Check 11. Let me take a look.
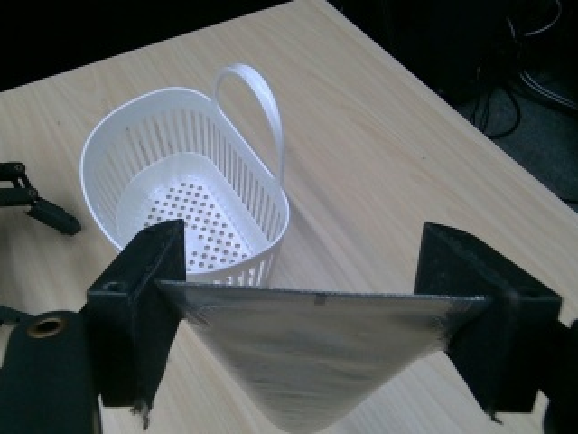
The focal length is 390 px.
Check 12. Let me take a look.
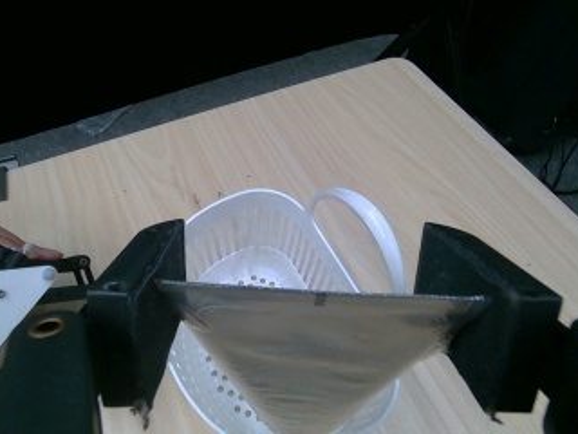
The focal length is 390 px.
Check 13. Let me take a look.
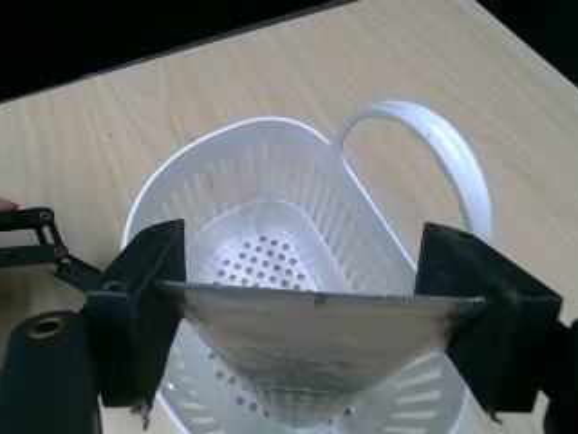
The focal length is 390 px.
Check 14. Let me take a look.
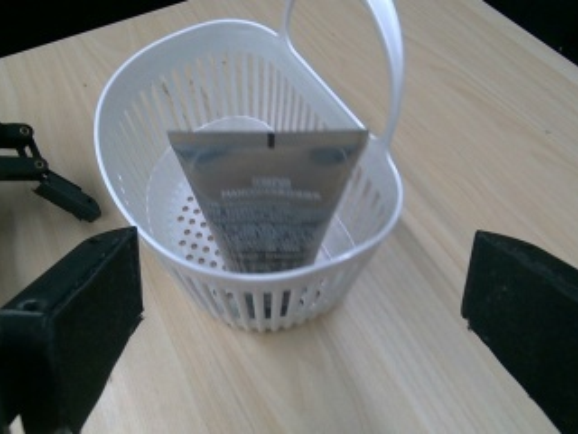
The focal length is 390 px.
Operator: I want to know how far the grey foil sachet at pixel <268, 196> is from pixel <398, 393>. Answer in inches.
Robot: approximately 5.9 inches
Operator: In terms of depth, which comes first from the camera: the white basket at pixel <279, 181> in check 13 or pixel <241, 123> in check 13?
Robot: pixel <241, 123> in check 13
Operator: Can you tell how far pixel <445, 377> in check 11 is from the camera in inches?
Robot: approximately 12.3 inches
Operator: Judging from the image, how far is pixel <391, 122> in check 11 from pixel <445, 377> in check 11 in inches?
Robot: approximately 10.7 inches
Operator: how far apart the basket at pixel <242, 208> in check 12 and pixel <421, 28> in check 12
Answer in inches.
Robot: approximately 51.4 inches
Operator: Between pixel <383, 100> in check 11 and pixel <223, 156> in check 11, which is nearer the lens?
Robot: pixel <223, 156> in check 11
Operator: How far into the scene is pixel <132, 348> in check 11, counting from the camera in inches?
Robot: approximately 2.6 inches
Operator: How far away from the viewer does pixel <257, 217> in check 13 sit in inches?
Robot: approximately 10.4 inches
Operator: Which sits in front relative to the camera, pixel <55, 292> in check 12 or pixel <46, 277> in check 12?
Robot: pixel <46, 277> in check 12
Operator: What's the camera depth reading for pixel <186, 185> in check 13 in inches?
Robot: approximately 8.0 inches
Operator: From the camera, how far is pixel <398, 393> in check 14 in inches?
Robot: approximately 8.7 inches
